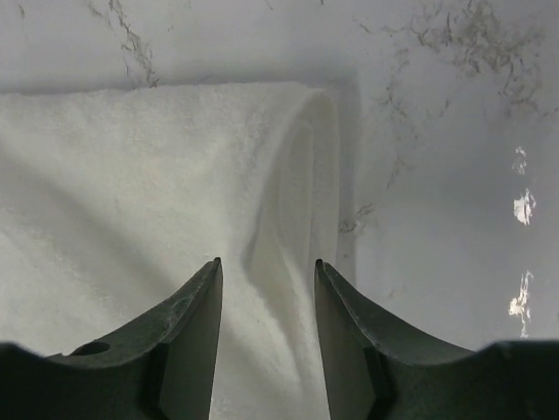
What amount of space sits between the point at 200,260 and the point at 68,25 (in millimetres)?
166

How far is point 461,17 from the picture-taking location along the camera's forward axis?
0.15 metres

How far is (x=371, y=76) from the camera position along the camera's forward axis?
17.0 cm

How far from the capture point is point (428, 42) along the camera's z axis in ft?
0.52

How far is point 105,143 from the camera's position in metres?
0.21

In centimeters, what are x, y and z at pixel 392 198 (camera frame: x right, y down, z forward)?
(5.0, -0.5, 18.0)

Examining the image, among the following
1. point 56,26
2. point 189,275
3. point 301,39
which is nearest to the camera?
point 301,39

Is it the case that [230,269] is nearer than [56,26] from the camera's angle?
Yes

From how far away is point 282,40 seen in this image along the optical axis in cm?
18.3

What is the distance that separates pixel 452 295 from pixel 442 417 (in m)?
0.15

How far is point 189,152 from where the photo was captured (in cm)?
18.2

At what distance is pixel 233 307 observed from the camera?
0.623 feet

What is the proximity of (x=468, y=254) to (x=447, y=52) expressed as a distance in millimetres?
83

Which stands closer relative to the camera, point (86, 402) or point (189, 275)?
point (86, 402)

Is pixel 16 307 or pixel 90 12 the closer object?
pixel 90 12

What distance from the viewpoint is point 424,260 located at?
7.10 inches

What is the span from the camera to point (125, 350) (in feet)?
0.23

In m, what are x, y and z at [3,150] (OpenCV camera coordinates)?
(-0.179, -0.039, 0.254)

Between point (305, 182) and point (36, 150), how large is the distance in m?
0.17

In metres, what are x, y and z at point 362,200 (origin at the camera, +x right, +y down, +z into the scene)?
(0.039, -0.004, 0.186)

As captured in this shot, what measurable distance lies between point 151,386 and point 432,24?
159 mm

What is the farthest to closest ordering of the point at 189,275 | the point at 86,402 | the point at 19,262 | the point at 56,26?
the point at 19,262, the point at 56,26, the point at 189,275, the point at 86,402

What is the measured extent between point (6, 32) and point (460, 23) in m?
0.28
